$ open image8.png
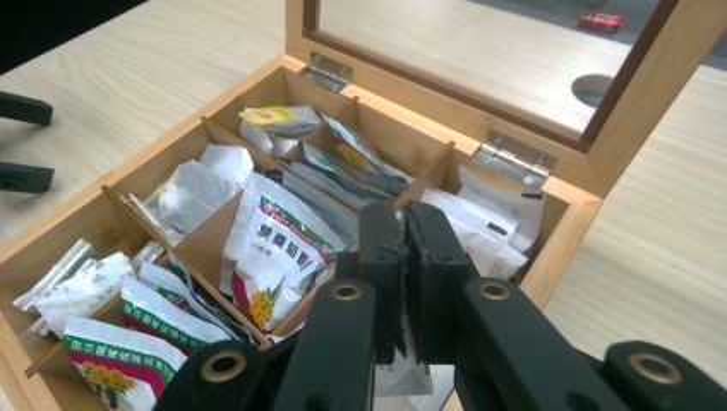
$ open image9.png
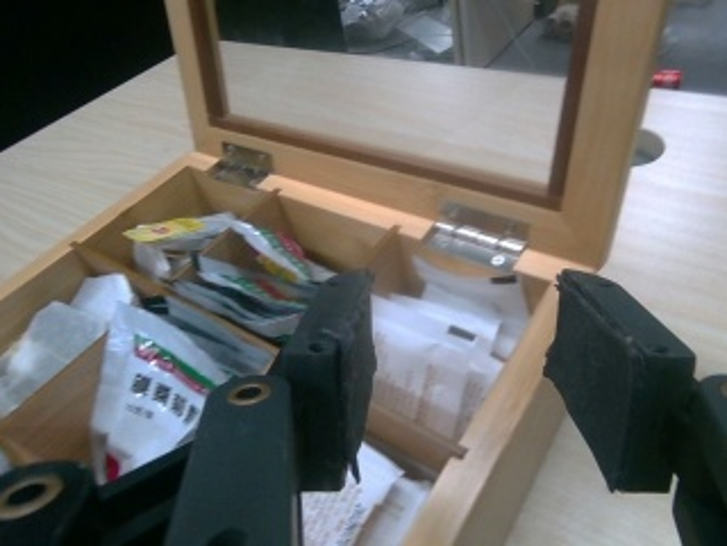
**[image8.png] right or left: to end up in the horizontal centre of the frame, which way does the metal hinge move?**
left

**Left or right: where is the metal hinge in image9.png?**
right

